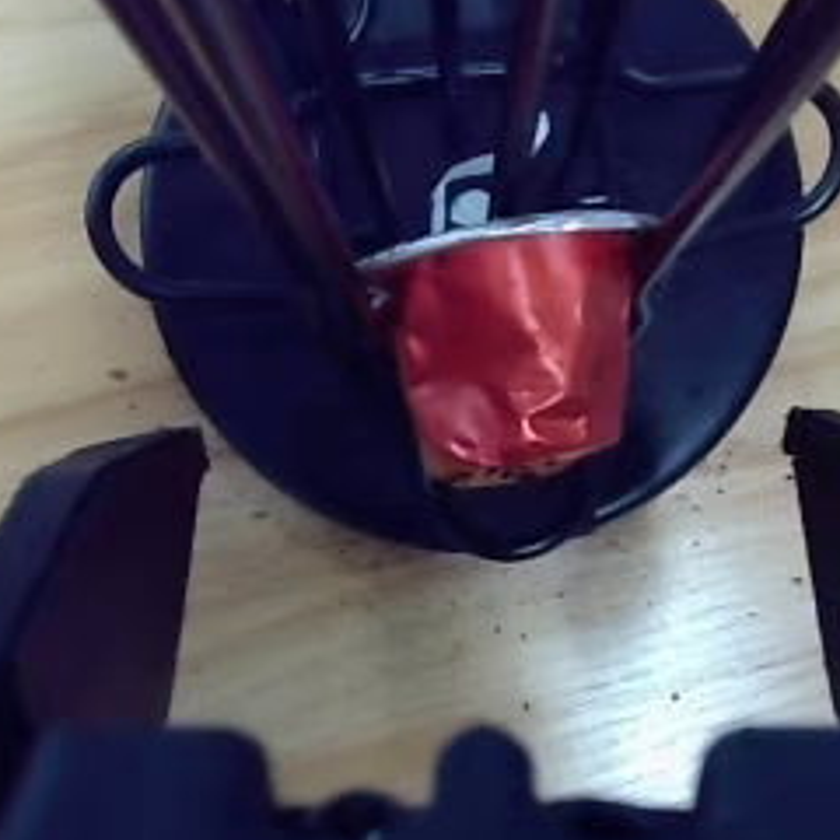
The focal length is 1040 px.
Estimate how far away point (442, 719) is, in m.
0.178
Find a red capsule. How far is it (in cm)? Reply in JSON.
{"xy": [516, 355], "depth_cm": 12.9}
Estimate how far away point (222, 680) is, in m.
0.178
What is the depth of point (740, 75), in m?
0.169
